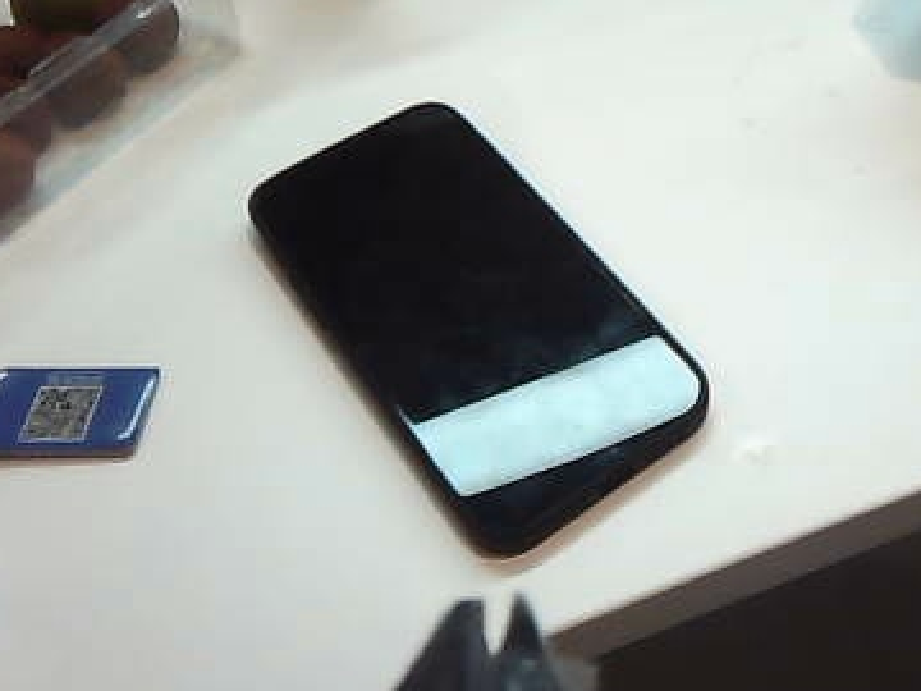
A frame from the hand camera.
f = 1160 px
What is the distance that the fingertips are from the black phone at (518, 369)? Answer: 24.9 cm
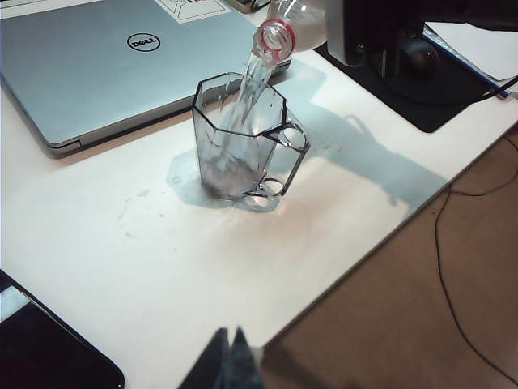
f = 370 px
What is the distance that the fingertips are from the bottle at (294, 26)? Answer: 27.1 cm
